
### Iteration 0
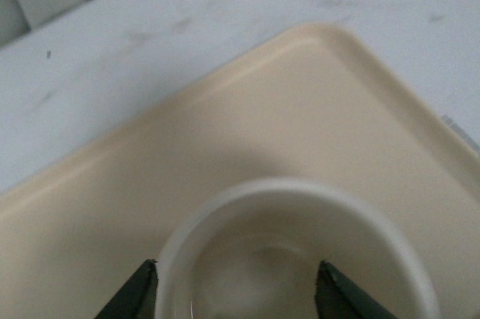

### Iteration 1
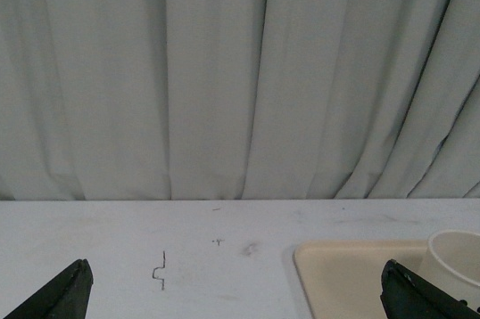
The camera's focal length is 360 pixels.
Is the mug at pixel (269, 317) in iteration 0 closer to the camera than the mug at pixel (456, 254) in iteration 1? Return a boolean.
True

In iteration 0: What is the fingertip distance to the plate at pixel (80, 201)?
15.1 centimetres.

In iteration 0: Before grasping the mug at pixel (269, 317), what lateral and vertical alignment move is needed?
3.0 centimetres to the right, 8.4 centimetres down.

